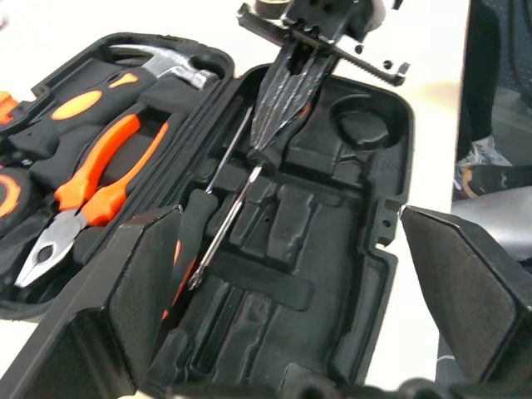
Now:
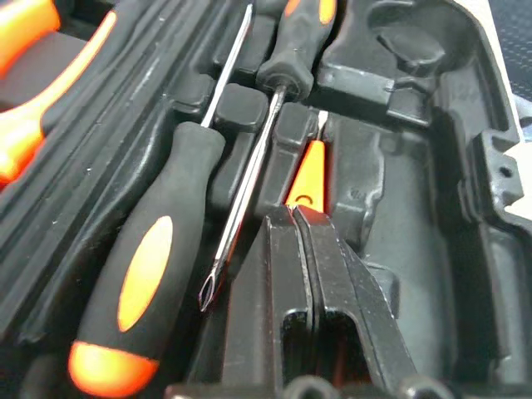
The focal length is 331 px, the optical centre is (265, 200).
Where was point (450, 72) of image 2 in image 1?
[384, 148]
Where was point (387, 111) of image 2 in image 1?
[332, 177]
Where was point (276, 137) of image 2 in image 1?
[247, 197]
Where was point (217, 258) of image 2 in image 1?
[201, 264]
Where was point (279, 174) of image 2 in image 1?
[245, 219]
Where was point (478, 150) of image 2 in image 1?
[375, 208]
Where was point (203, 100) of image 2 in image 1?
[209, 174]
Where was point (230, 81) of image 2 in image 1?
[228, 161]
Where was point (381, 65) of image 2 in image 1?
[328, 147]
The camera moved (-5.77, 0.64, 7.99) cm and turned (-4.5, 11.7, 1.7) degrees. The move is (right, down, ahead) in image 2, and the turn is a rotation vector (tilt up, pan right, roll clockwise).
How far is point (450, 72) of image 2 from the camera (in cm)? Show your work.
In image 1: (384, 148)
Lens distortion: small
Without the rotation = (384, 148) rotated by (4.5, -11.7, -1.7) degrees = (311, 122)
Parallax in x = 311 - 450 = -139 px
Pixels from centre = 311 - 265 = 46 px
Depth = (focal length * move right - pixels from centre * move ahead) / parallax = (331 * (-5.77) - 46 * 7.99) / (-139) = (-1909.87 - 367.54) / (-139) = -2277.41 / (-139) = 16.4 cm
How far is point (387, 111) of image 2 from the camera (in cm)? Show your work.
In image 1: (332, 177)
Lens distortion: small
Without the rotation = (332, 177) rotated by (4.5, -11.7, -1.7) degrees = (263, 150)
Parallax in x = 263 - 387 = -124 px
Pixels from centre = 263 - 265 = -2 px
Depth = (focal length * move right - pixels from centre * move ahead) / parallax = (331 * (-5.77) - (-2) * 7.99) / (-124) = (-1909.87 - (-15.98)) / (-124) = -1893.89 / (-124) = 15.3 cm
